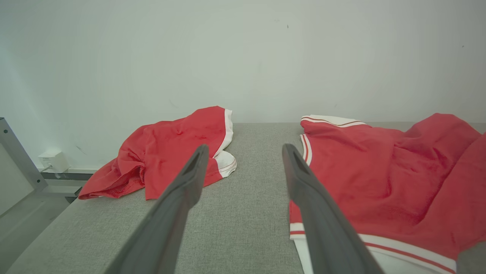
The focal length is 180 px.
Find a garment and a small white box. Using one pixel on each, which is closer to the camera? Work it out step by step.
Garment: at (159, 147), depth ≈ 36.8 cm
Small white box: at (51, 158), depth ≈ 72.2 cm
Compare the depths: 36.8 < 72.2
Closer to the camera: garment
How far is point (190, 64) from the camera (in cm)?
59.0
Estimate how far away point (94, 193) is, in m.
0.27
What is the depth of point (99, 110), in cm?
66.6
